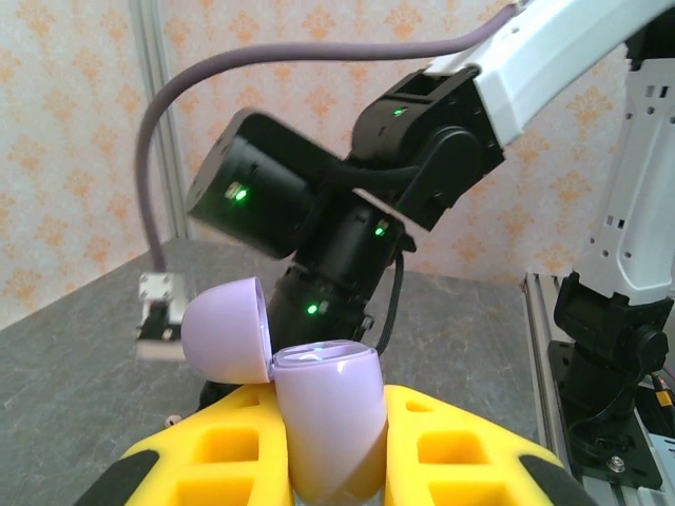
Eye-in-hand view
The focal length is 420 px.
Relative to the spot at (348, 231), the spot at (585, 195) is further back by 41.5 cm.
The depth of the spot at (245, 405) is 7.8 cm.
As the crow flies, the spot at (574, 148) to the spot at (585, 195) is 7.9 cm.
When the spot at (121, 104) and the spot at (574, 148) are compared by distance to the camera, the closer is the spot at (574, 148).
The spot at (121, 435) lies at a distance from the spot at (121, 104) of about 60.7 cm.
